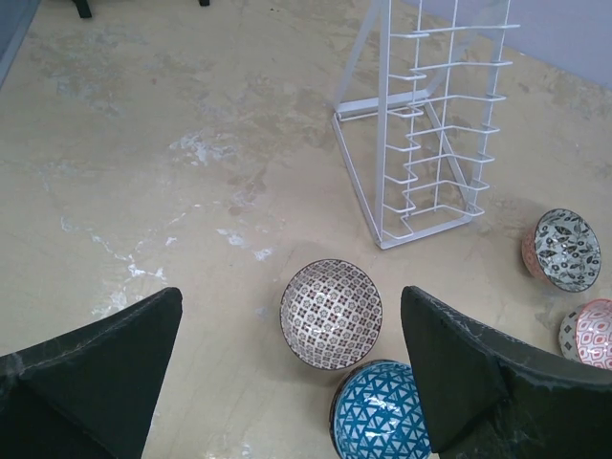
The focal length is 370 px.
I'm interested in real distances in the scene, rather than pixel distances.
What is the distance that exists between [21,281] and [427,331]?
42.3 centimetres

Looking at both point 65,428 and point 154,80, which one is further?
point 154,80

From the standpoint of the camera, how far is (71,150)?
41.6 cm

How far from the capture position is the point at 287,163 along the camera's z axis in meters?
0.484

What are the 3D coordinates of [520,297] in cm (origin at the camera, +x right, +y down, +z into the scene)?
(30.7, 9.5, 53.9)

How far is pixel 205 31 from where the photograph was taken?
491mm

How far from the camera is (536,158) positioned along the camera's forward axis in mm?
606

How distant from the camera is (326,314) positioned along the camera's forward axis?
447mm

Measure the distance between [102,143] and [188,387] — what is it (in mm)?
292

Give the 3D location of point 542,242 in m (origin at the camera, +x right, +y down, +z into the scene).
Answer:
(0.351, 0.015, 0.558)

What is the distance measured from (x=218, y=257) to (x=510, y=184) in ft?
1.496

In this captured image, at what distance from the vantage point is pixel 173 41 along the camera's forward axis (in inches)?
18.73

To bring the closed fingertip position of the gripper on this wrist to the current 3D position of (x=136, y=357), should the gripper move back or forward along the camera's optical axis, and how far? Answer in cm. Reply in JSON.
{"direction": "back", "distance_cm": 3.9}

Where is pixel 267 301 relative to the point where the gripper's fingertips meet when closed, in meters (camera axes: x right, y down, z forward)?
(-0.043, 0.057, 0.292)

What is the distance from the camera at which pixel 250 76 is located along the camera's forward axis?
495mm

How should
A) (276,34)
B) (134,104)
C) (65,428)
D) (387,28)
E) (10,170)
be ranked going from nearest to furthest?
(65,428) < (387,28) < (10,170) < (134,104) < (276,34)

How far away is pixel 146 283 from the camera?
409 mm

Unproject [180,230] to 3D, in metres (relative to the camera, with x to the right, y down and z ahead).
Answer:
(-0.151, -0.002, 0.430)

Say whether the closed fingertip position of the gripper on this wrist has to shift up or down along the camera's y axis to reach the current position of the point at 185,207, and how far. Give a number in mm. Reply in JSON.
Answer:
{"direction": "up", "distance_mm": 54}

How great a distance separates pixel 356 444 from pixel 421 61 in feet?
1.778

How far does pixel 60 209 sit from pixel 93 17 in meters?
0.246

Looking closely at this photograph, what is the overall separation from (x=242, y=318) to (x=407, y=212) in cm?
26.4

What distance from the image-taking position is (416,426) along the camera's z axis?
389 millimetres

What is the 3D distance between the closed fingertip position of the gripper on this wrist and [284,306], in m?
0.254

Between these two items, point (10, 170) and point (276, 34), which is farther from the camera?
point (276, 34)

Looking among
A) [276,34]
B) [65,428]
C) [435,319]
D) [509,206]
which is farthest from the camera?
[509,206]
